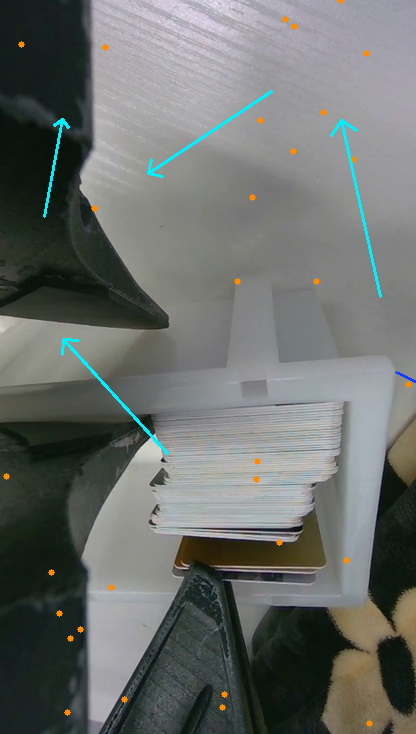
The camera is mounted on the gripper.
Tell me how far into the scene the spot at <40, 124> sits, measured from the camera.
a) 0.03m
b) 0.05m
a) 0.03m
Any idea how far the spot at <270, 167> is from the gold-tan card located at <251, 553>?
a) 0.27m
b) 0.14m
b) 0.14m
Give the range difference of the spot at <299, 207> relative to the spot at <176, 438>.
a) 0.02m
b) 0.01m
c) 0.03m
c) 0.03m
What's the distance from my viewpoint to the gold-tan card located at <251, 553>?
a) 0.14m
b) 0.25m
a) 0.14m
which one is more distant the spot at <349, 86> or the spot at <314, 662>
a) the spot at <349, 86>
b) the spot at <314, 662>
b) the spot at <314, 662>
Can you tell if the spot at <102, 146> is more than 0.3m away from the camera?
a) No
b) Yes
a) No
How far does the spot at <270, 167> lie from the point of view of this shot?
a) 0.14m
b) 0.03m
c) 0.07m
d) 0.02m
a) 0.14m
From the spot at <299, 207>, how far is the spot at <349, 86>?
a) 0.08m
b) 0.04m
b) 0.04m
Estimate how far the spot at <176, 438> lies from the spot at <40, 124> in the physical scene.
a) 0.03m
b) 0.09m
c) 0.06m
b) 0.09m
